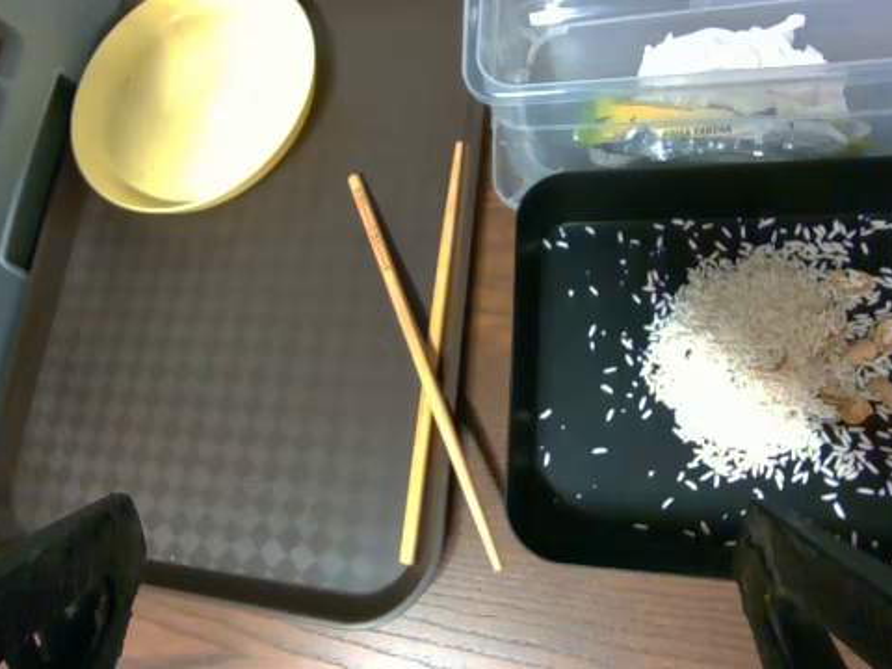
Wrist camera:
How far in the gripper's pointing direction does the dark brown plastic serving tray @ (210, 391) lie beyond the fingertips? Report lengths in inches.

That'd be 9.6 in.

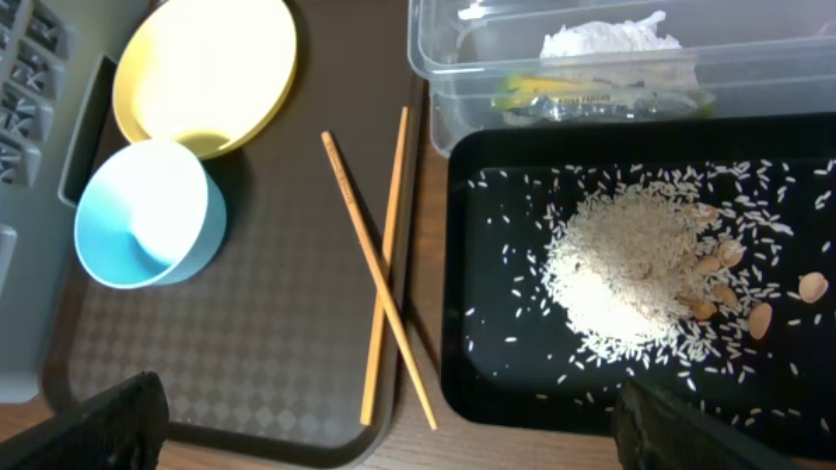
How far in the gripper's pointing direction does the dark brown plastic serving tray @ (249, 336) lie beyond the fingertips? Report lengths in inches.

That'd be 8.5 in.

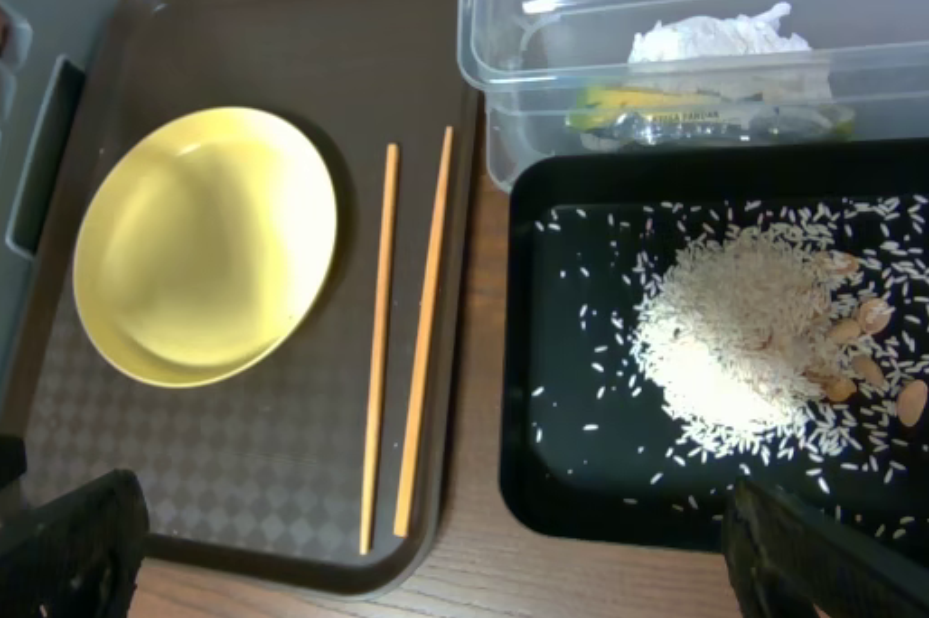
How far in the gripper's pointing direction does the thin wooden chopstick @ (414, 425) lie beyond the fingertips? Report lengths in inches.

That'd be 7.6 in.

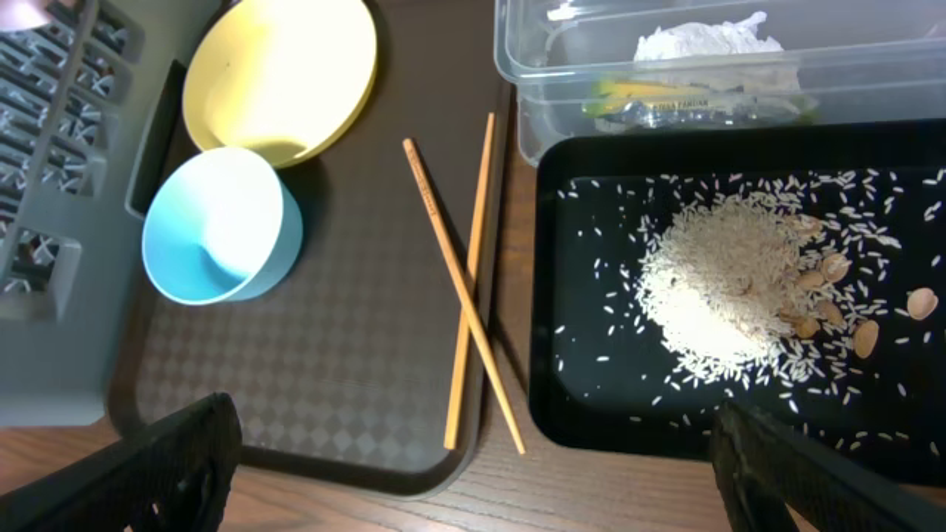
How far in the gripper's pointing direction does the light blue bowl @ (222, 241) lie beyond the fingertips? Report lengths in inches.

That'd be 11.4 in.

